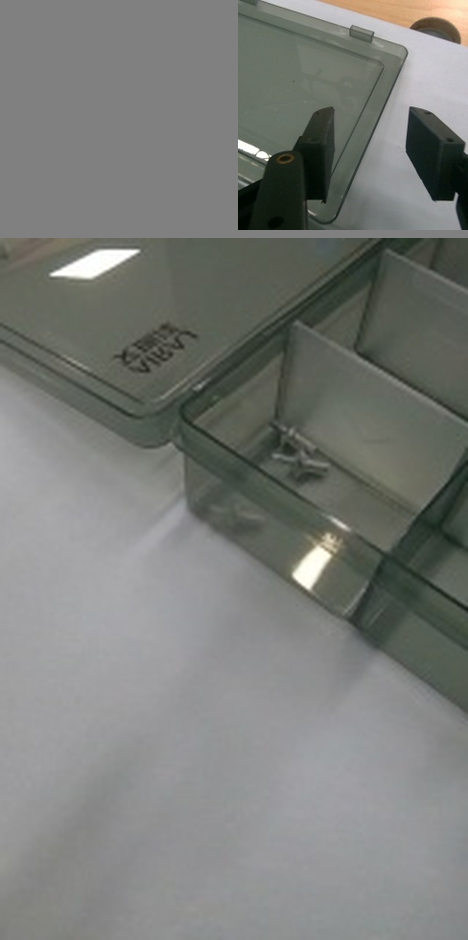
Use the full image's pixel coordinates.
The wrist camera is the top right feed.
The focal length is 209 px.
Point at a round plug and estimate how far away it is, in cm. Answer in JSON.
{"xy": [435, 29], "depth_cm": 20.4}
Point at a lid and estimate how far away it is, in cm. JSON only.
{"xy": [259, 82], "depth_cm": 17.5}
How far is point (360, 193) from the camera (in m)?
0.14
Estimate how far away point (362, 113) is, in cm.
16.0
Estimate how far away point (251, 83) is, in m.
0.17
